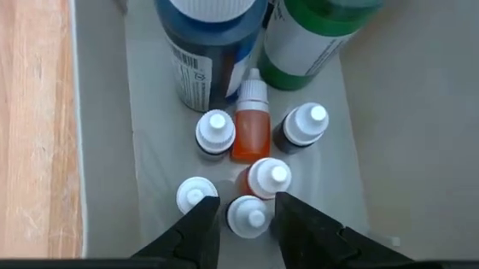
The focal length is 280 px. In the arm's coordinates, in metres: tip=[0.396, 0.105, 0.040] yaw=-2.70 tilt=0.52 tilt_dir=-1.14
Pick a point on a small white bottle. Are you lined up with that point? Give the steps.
Small white bottle: at (249, 217)
Where the gripper would land: (246, 202)
Gap right in the picture: about 0.001 m
Gap up in the picture: about -0.006 m
Picture right, in the arm's axes = (cos(yaw), sin(yaw)) = (cos(-2.70), sin(-2.70)) = (-0.904, -0.427)
Picture up, in the arm's axes = (-sin(yaw), cos(yaw)) = (0.427, -0.904)
Move = gap right * picture right + gap up * picture up = 0.001 * (-0.904, -0.427) + (-0.006) * (0.427, -0.904) = (-0.003, 0.005) m
Target = tip + move = (0.396, 0.105) + (-0.003, 0.005) = (0.393, 0.110) m
Distance to move = sqrt((-0.003)^2 + 0.005^2) = 0.006 m
Lined up (within 0.02 m)? 0.006 < 0.02, so yes
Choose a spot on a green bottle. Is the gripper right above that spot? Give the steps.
Green bottle: at (312, 26)
Where the gripper would land: (246, 202)
Gap right in the picture: about 0.021 m
Gap up in the picture: about 0.062 m
Picture right, in the arm's axes = (cos(yaw), sin(yaw)) = (cos(-2.70), sin(-2.70)) = (-0.904, -0.427)
Picture up, in the arm's axes = (-sin(yaw), cos(yaw)) = (0.427, -0.904)
Move = gap right * picture right + gap up * picture up = 0.021 * (-0.904, -0.427) + 0.062 * (0.427, -0.904) = (0.007, -0.065) m
Target = tip + move = (0.396, 0.105) + (0.007, -0.065) = (0.403, 0.040) m
Distance to move = sqrt(0.007^2 + (-0.065)^2) = 0.065 m
Lined up (within 0.02 m)? 0.065 >= 0.02, so no
